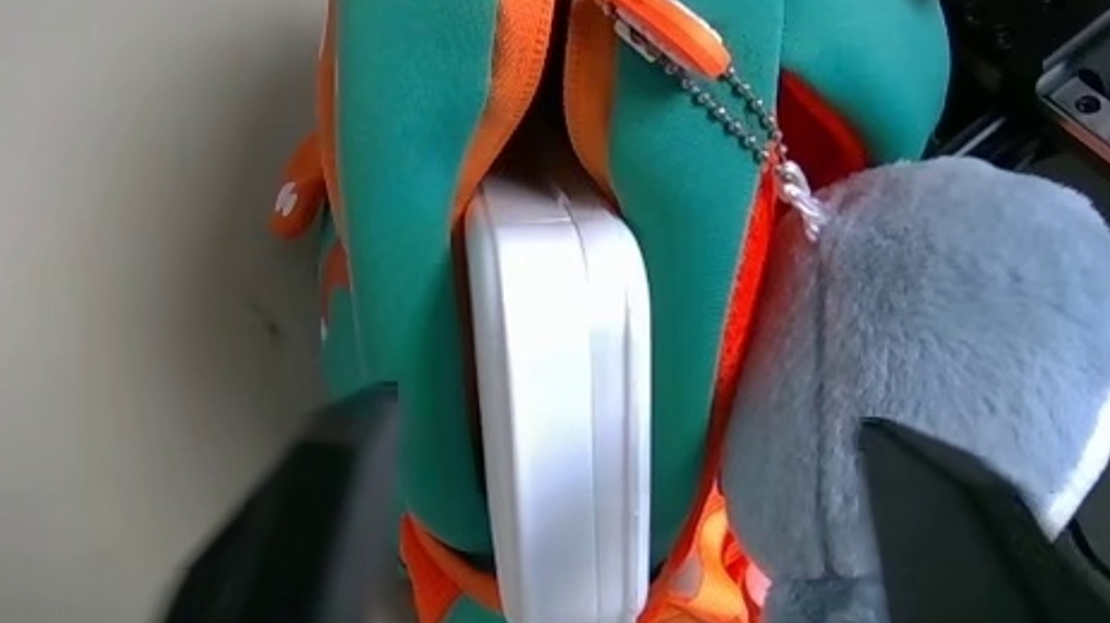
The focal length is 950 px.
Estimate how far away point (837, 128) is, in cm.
18.2
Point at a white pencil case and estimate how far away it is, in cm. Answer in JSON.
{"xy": [566, 401], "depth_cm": 17.3}
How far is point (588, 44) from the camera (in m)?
0.158
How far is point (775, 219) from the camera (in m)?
0.182
